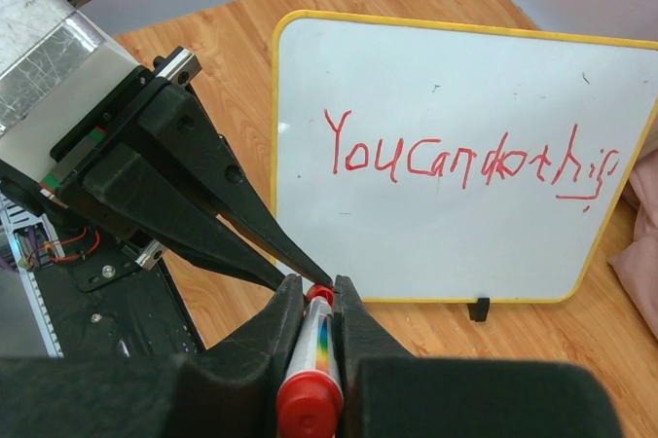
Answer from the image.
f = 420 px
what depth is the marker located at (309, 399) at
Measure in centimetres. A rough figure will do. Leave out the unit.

7

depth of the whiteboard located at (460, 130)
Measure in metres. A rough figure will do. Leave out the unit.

0.37

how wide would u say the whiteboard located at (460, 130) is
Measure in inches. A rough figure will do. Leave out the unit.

14

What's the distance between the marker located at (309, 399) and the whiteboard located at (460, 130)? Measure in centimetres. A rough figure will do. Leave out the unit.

34

